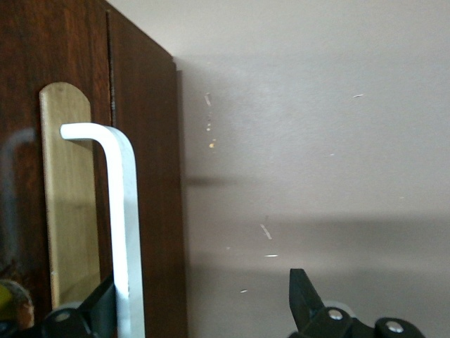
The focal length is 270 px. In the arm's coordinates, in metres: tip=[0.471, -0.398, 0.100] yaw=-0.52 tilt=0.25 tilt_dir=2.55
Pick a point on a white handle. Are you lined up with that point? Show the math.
White handle: at (121, 163)
Going straight down, the gripper lands at: (244, 227)
Gap right in the image ≈ -0.025 m
Gap up in the image ≈ 0.070 m
Image right, in the arm's axes = (cos(yaw), sin(yaw)) = (cos(-0.52), sin(-0.52)) = (0.868, -0.497)
Image up, in the arm's axes = (-sin(yaw), cos(yaw)) = (0.497, 0.868)
Move = gap right × image right + gap up × image up = -0.025 × (0.868, -0.497) + 0.070 × (0.497, 0.868) = (0.013, 0.073) m
Goal = tip + move = (0.471, -0.398) + (0.013, 0.073) = (0.484, -0.325) m
Length of the move = √(0.013² + 0.073²) = 0.074 m
Lined up (within 0.02 m)? 0.074 ≥ 0.02, so no
